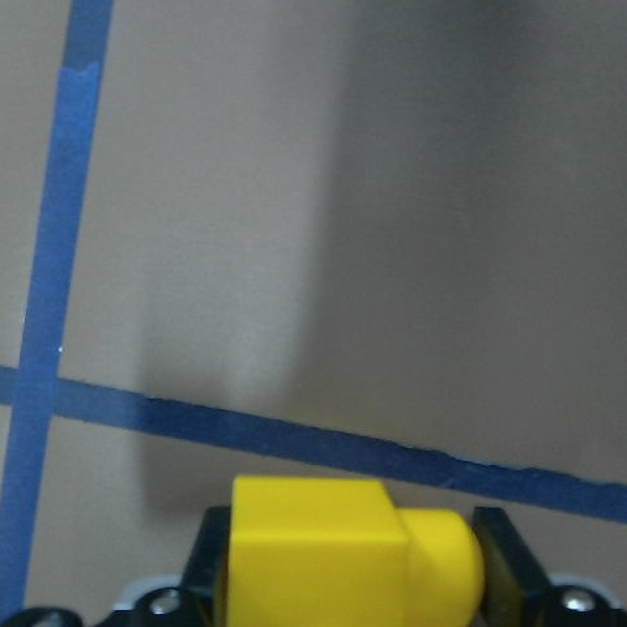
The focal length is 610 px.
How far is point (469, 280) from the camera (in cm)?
15.1
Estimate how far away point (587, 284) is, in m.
0.151
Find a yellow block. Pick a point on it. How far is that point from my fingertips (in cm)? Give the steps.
Where the fingertips would meet: at (361, 533), depth ≈ 16.0 cm
Yellow block: at (324, 551), depth ≈ 12.6 cm
Ahead = object depth − fingertip depth = 12.6 − 16.0 = -3.4 cm
Right of the fingertips ≈ -1.0 cm
Down from the fingertips ≈ -0.9 cm
Distance = √(ahead² + right² + down²) = √((-3.4)² + (-1.0)² + (-0.9)²) = 3.7 cm
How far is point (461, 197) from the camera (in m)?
0.149
